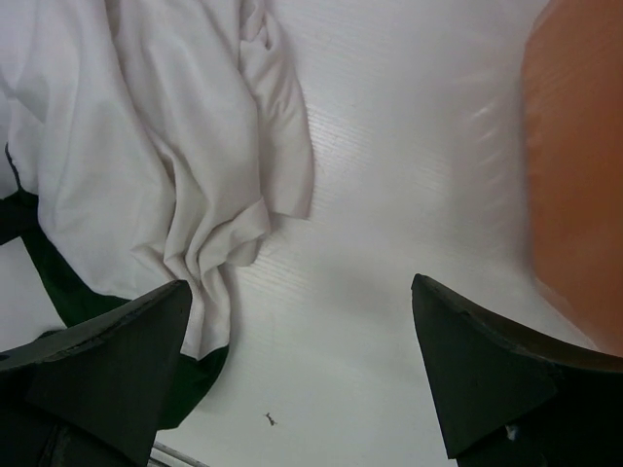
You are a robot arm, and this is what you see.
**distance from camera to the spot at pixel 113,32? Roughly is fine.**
It's roughly 24 cm from the lens.

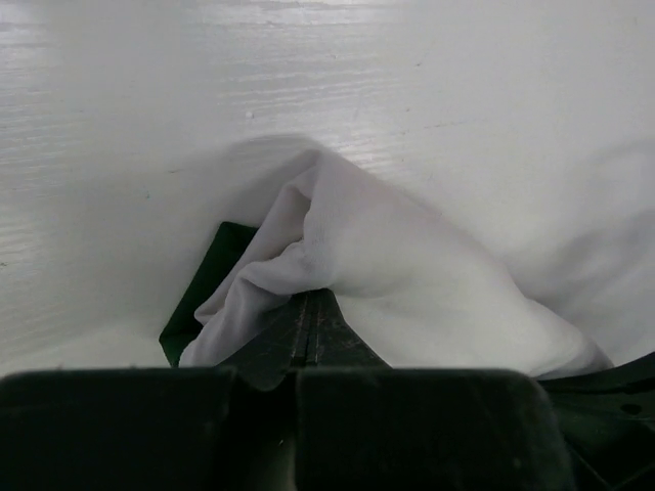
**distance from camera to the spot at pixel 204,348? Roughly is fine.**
It's roughly 14 cm from the lens.

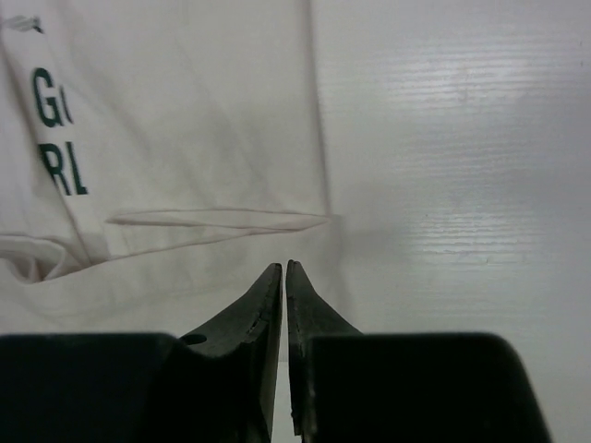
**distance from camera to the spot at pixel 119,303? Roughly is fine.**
It's roughly 20 cm from the lens.

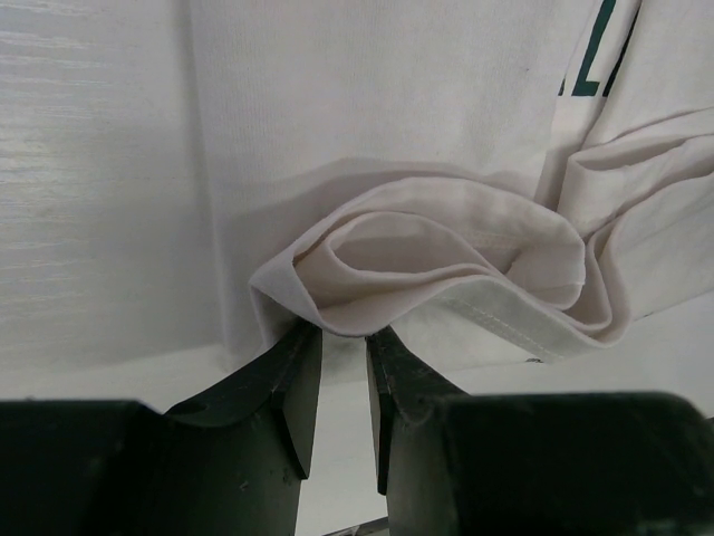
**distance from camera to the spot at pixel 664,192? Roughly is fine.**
It's roughly 15 cm from the lens.

